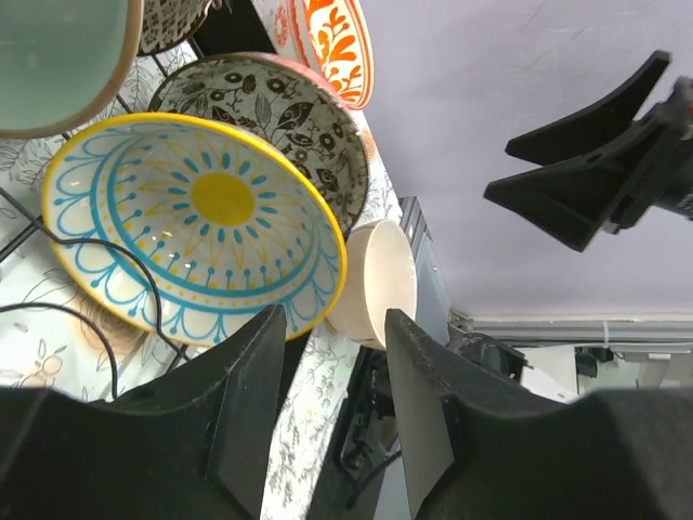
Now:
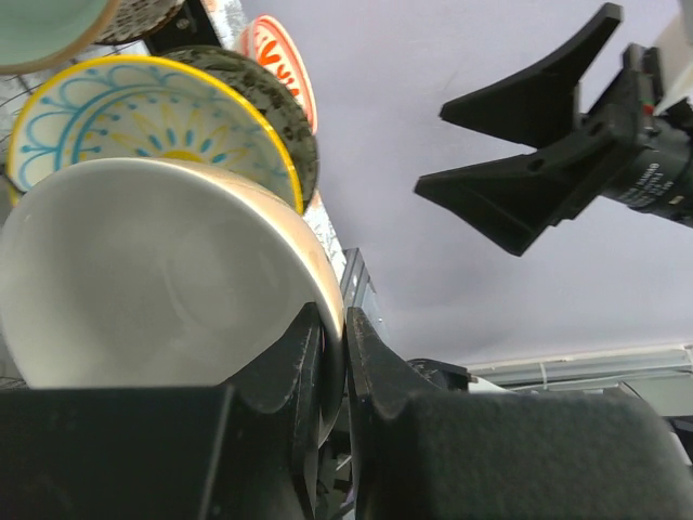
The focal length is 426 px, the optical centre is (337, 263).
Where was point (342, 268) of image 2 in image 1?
[398, 219]
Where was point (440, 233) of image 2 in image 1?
hidden
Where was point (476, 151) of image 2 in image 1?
[560, 97]
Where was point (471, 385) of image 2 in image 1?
[526, 370]
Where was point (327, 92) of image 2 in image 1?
[390, 28]
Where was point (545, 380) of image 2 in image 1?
[606, 340]
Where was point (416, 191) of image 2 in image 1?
[485, 195]
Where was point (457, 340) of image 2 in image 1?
[515, 292]
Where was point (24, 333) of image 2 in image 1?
hidden
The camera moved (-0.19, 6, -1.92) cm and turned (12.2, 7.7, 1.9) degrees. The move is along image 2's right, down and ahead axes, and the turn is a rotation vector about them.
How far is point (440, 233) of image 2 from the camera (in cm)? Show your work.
Same point in image 1: hidden, so can't triangulate
Depth ~ 62.6 cm
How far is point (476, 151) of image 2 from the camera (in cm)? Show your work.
Same point in image 1: (560, 97)
Lens distortion: small
Corrected for the turn = (560, 97) rotated by (-12.2, -7.7, -1.9) degrees = (478, 196)
Parallax in y = 196 - 151 = 45 px
Pixels from centre = 196 - 263 = -67 px
Depth = (focal length * move down - pixels from centre * move ahead) / parallax = (426 * 6 - (-67) * (-1.92)) / 45 = (2556 - 128.64) / 45 = 2427.36 / 45 = 53.9 cm
